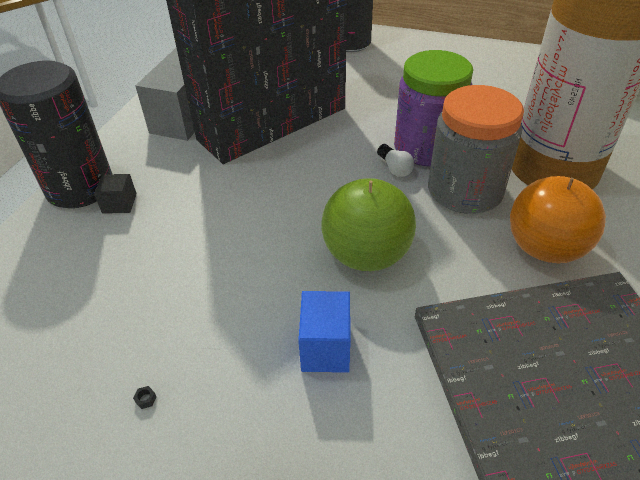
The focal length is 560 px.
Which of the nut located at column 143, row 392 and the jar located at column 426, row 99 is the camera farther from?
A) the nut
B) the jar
B
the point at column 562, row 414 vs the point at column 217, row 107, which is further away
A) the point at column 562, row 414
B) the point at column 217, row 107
B
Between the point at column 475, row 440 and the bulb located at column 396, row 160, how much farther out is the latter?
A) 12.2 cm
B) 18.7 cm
B
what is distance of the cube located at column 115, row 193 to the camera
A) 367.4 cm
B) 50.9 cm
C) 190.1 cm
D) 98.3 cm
B
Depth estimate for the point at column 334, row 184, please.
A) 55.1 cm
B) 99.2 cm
A
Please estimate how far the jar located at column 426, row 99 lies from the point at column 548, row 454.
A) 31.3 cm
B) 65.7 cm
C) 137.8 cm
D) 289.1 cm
A
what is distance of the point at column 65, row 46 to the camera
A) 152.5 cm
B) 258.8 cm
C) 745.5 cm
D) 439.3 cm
B
